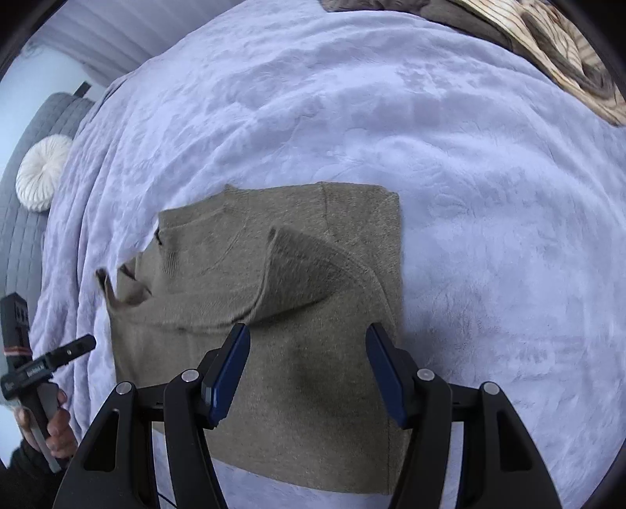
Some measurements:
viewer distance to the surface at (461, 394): 66 millimeters
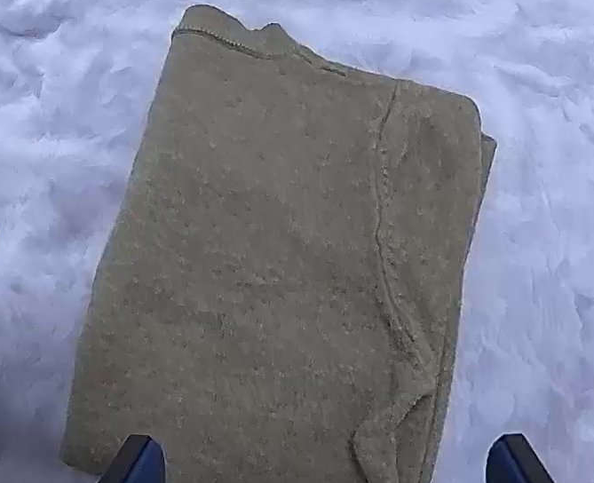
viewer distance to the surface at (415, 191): 291 millimeters
